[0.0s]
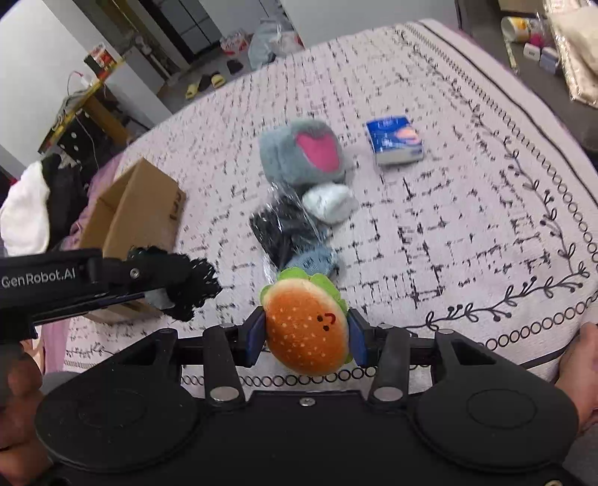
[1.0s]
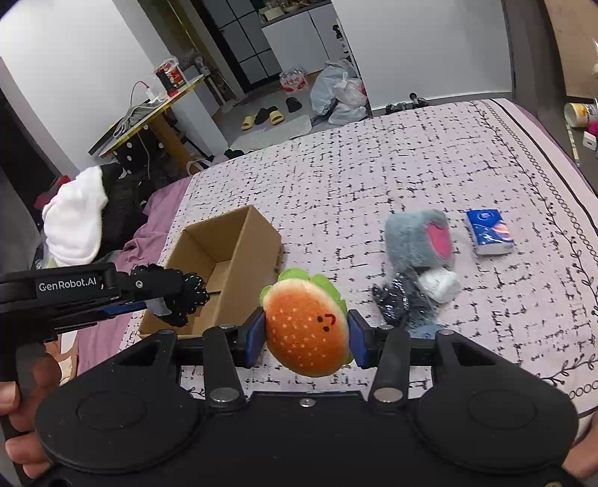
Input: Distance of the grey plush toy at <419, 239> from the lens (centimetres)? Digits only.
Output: 27.9
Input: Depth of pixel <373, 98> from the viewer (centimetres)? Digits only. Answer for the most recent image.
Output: 139.4
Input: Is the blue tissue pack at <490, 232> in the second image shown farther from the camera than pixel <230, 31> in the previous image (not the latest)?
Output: no
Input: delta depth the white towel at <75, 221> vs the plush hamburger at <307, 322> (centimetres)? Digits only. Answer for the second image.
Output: 53.6
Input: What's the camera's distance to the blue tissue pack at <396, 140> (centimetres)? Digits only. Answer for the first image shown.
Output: 26.2
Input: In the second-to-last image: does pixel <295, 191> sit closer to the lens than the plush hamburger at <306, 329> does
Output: no
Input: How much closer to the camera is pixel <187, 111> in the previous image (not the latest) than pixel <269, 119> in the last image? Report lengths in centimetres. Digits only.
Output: 146.6
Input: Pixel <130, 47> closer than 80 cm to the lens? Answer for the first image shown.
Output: no
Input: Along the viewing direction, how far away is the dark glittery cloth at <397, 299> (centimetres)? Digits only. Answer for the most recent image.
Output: 27.9
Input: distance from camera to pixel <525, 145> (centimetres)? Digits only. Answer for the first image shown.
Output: 21.3
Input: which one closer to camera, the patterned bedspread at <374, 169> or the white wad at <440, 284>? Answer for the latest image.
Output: white wad
